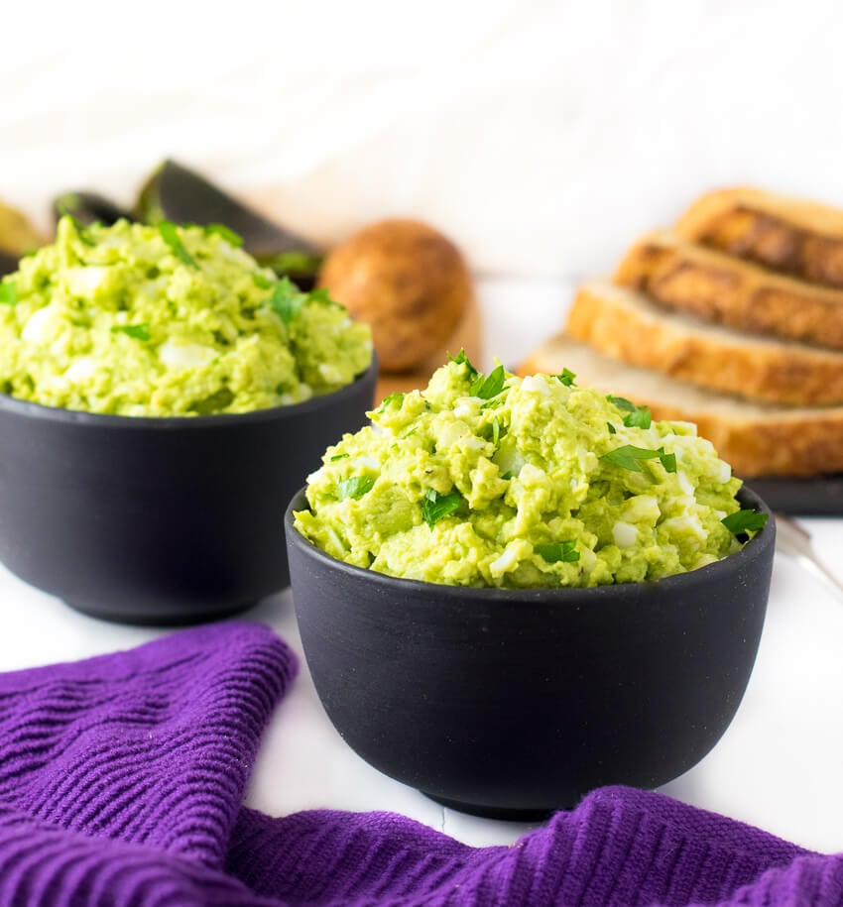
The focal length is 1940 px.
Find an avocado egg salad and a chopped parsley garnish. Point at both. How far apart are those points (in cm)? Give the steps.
Avocado egg salad: at (522, 488), depth ≈ 43.3 cm
Chopped parsley garnish: at (637, 456), depth ≈ 44.3 cm
Offset in the image plane ≈ 2.8 cm
Depth offset = 44.3 - 43.3 = 1.0 cm
Straight-line distance = √(offset in the image plane² + depth offset²) = √(2.8² + 1.0²) = 3.0 cm
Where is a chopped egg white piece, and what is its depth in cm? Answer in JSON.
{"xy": [185, 355], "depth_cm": 54.1}
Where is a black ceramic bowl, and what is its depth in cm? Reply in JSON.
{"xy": [532, 675], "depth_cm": 42.8}
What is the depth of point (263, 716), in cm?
50.3
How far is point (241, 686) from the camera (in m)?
0.51
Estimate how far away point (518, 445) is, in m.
0.44
